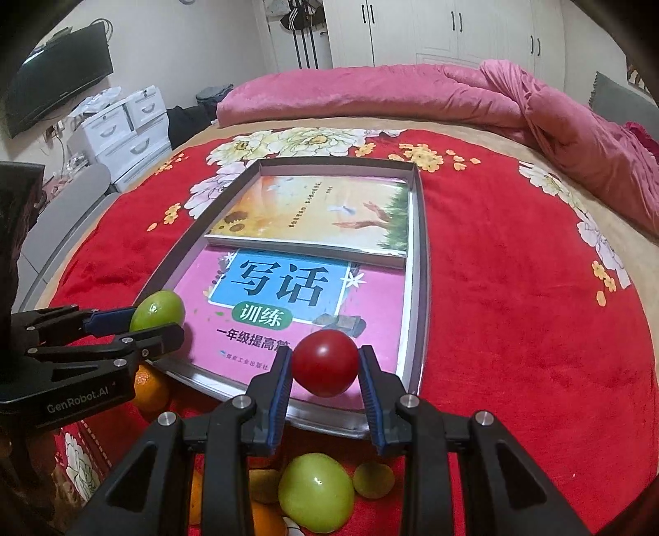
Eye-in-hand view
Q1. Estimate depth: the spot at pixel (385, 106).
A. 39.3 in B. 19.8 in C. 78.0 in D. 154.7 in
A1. B. 19.8 in

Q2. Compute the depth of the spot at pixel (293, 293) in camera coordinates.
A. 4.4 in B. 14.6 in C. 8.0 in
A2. C. 8.0 in

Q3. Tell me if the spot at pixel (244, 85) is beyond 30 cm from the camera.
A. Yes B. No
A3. A. Yes

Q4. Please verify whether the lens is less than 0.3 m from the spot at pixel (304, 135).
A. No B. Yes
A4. A. No

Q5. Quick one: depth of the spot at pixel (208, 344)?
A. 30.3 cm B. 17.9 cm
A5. B. 17.9 cm

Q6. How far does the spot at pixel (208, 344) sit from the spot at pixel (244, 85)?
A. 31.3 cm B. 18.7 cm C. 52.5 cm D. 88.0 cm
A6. D. 88.0 cm

